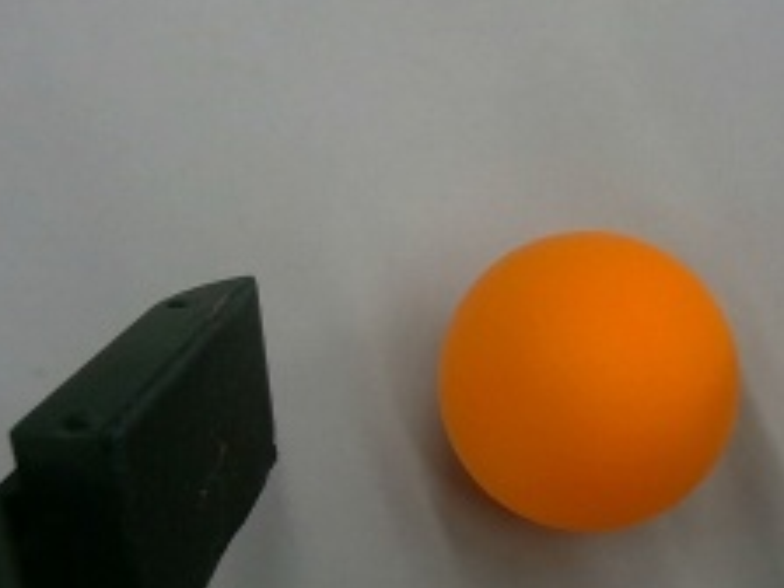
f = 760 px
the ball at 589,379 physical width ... 39 mm
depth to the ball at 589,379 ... 91 mm
